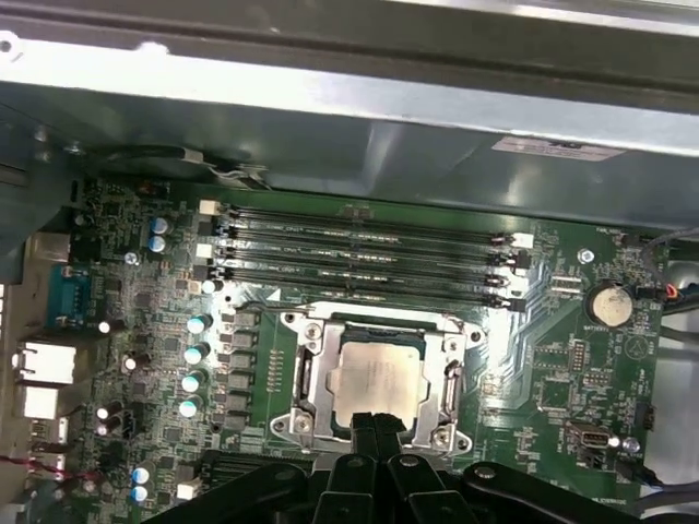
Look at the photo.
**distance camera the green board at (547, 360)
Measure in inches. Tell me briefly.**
8.7 inches.

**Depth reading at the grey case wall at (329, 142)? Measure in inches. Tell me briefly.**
Somewhere near 5.5 inches.

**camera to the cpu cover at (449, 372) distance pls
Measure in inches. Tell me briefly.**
That's 8.4 inches.

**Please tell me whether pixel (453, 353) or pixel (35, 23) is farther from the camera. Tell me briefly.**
Pixel (453, 353) is deeper.

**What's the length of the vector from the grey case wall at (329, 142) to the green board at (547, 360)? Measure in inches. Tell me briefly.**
6.4 inches or so.

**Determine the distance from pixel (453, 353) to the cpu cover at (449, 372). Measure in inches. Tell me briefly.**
I get 0.4 inches.

